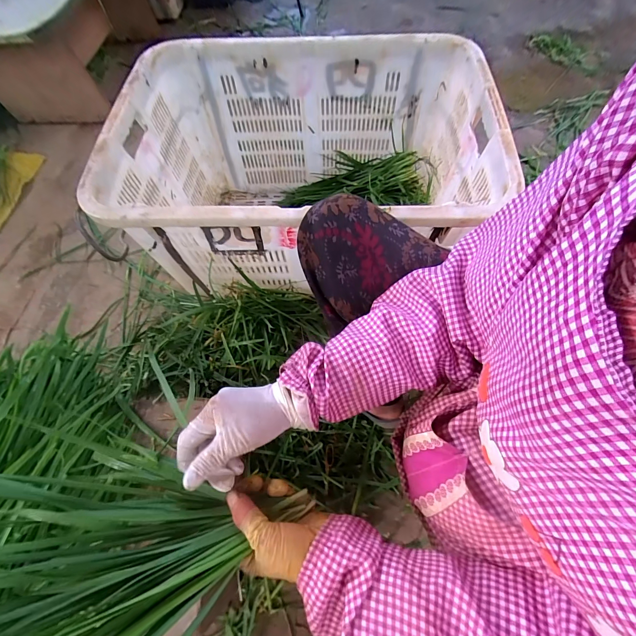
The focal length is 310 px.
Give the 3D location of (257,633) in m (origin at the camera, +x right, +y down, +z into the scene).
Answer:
(-0.101, 0.531, 0.525)

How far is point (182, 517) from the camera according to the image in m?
0.29

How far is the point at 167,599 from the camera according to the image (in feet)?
0.80

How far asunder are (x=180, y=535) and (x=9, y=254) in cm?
100.8

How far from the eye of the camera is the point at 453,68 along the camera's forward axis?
0.66m

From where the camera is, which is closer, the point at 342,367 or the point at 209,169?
the point at 342,367

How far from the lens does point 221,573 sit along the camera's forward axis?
10.41 inches

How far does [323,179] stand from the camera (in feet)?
3.03

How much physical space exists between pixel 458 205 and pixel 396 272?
0.17 meters

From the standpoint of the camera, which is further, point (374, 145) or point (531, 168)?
point (531, 168)

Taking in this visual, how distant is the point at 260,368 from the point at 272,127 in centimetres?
60.0

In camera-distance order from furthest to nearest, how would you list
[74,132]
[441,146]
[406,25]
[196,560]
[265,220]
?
[406,25] > [74,132] > [441,146] > [265,220] > [196,560]

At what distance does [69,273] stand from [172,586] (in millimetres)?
872

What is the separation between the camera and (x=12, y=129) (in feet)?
3.49

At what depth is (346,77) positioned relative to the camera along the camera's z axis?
2.243 feet

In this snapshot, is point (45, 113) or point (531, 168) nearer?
point (531, 168)

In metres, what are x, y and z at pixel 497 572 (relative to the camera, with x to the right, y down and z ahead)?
(0.153, 0.217, 0.267)

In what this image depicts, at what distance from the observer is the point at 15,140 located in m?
1.07

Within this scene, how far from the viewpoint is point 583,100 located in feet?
3.54

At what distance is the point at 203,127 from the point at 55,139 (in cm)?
66.4

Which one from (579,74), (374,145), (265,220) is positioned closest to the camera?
(265,220)

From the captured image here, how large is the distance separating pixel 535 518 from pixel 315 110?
851 mm

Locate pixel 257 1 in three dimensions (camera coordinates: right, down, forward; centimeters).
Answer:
(-25.4, -132.6, 130.9)
